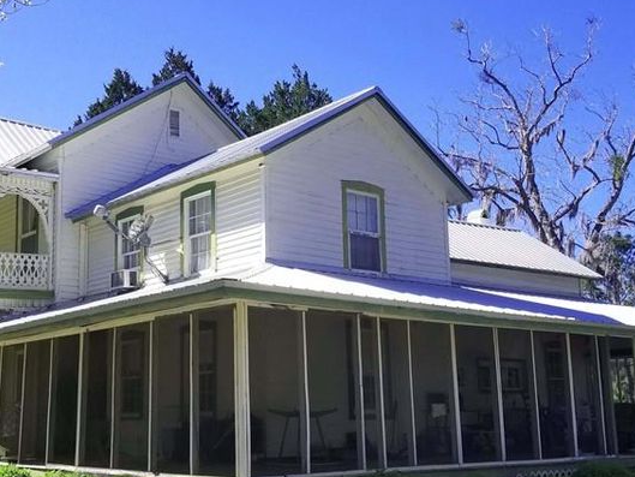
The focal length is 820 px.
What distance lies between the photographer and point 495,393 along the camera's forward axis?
13620mm

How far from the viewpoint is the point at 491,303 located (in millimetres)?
14978

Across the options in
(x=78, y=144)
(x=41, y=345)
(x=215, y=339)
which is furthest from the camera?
(x=78, y=144)

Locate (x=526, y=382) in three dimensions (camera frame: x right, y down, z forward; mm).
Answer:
(3684, 2560, 14664)

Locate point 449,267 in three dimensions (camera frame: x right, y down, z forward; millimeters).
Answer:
(2930, 660, 18541)

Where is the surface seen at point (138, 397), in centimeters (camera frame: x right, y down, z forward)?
(-297, 264, 1338)

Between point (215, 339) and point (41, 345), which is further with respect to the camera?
point (41, 345)

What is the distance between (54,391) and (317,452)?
5172 mm

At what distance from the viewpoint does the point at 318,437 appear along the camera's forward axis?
12614 mm

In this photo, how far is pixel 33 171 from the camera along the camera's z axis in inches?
777

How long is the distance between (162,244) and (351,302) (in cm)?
710

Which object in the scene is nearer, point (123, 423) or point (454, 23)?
point (123, 423)

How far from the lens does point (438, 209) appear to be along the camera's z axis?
18460mm

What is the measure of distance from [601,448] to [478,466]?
3.71m

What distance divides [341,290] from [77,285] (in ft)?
32.1

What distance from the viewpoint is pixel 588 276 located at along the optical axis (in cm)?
2541

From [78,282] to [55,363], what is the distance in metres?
5.34

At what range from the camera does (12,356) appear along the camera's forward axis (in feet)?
54.9

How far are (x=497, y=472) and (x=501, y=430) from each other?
68 centimetres

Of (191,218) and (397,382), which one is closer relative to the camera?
(397,382)

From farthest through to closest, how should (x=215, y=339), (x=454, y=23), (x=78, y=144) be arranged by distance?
(x=454, y=23) > (x=78, y=144) > (x=215, y=339)

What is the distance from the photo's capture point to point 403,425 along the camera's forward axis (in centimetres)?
1317

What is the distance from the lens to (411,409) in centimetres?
1247
